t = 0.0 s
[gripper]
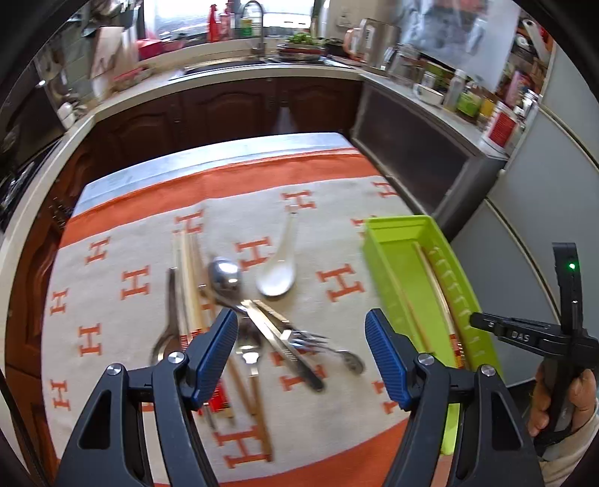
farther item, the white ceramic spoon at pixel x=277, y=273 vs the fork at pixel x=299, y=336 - the white ceramic spoon
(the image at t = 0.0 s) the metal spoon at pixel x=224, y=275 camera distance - 261 mm
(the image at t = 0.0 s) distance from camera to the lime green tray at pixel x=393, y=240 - 322 mm
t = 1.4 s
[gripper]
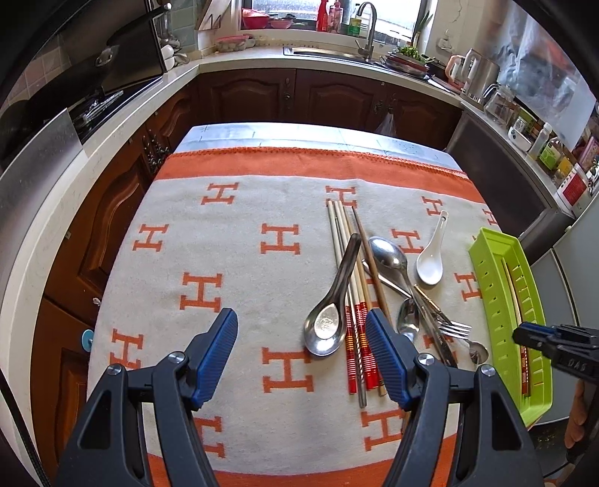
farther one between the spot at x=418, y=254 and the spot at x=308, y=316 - the spot at x=418, y=254
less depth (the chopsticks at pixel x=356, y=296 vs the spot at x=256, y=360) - the spot at x=256, y=360
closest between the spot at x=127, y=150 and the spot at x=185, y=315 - the spot at x=185, y=315
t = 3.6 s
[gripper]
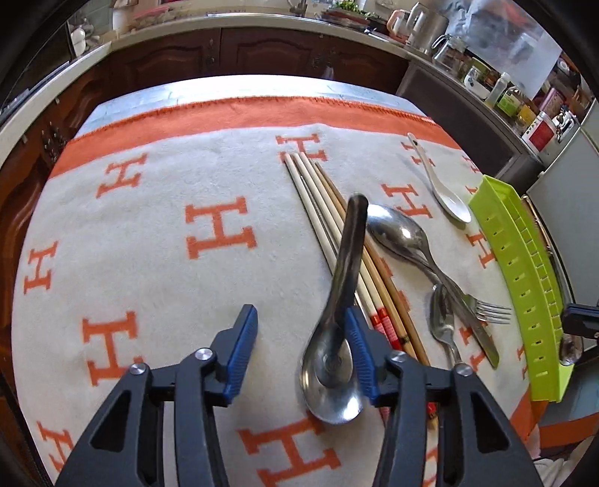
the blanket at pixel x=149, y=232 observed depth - 136 mm
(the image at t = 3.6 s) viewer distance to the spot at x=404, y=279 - 158 mm
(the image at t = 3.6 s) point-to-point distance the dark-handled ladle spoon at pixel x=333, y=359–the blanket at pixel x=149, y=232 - 143 mm
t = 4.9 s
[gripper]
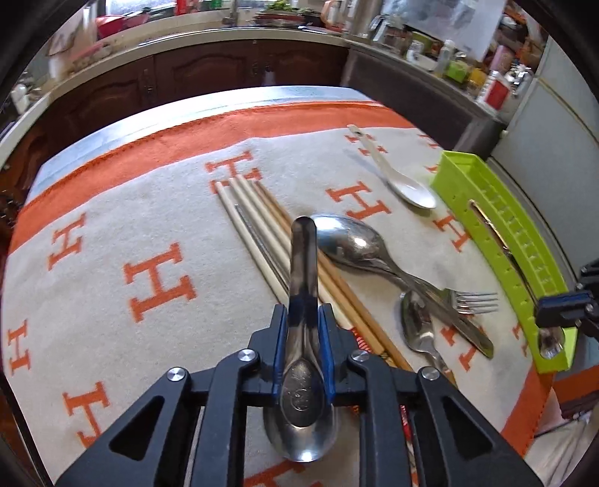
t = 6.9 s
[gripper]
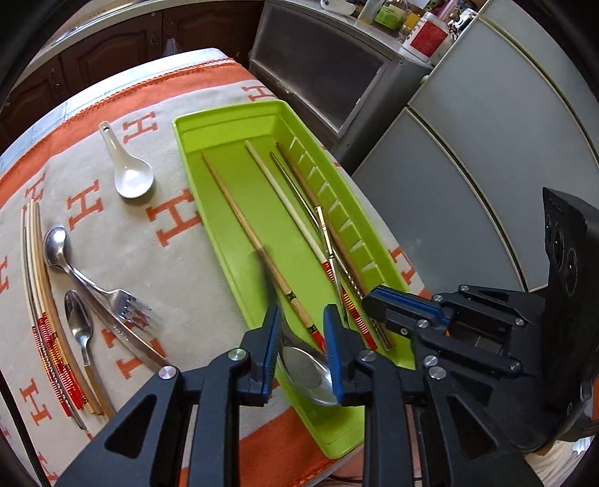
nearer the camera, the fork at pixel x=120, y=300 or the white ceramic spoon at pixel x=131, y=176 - the fork
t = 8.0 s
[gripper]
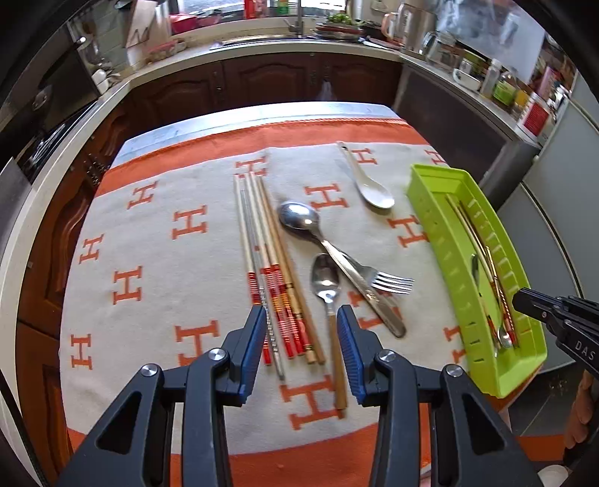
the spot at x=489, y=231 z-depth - 243 mm
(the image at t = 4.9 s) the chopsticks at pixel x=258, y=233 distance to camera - 160 mm
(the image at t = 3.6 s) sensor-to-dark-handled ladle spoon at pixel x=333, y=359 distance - 116 mm
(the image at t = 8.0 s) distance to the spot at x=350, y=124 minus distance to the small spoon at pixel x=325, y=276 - 172 mm
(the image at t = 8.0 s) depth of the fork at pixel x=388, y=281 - 225 mm
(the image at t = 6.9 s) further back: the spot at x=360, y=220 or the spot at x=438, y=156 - the spot at x=438, y=156
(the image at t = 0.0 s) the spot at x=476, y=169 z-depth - 461 mm
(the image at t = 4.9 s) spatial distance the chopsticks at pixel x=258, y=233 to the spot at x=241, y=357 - 99 mm
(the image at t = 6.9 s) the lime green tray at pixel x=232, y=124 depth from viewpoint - 200 mm
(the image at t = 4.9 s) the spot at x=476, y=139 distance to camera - 466 mm
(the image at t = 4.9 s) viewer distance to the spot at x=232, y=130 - 228 mm
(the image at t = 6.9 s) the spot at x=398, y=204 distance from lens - 598 mm
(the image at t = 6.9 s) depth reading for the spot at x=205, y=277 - 170 mm
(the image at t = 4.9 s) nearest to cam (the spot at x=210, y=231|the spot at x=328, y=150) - the spot at x=210, y=231
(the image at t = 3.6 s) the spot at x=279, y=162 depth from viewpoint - 190 mm
